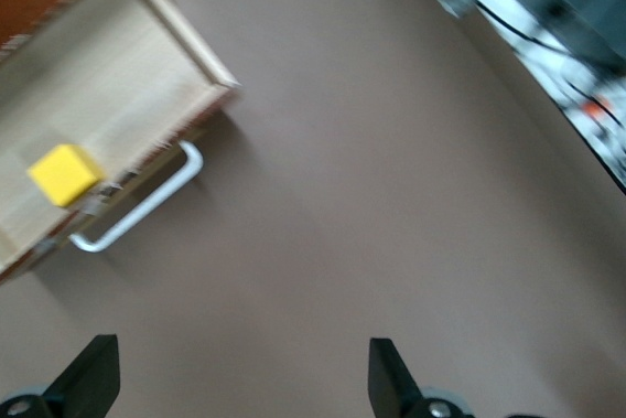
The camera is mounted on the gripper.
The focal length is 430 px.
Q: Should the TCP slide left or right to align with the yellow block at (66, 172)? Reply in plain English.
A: In the photo, the yellow block at (66, 172) is found to the left of the gripper.
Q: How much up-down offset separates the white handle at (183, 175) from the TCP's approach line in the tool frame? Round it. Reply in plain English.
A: To bring the jaws onto the white handle at (183, 175) vertically in the wrist view, the gripper should travel 4 cm up.
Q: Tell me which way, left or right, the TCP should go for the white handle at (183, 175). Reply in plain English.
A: In this image, the white handle at (183, 175) sits on the gripper's left.
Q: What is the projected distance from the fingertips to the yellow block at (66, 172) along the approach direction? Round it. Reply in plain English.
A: The yellow block at (66, 172) lies ahead of the gripper tips, along the gripper axis, by 29 cm.
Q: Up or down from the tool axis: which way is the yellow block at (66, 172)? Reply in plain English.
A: For pointing at the yellow block at (66, 172), the required vertical shift in the gripper's frame is up.
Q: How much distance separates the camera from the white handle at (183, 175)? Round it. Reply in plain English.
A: Looking through the camera, the white handle at (183, 175) is about 47 cm away.
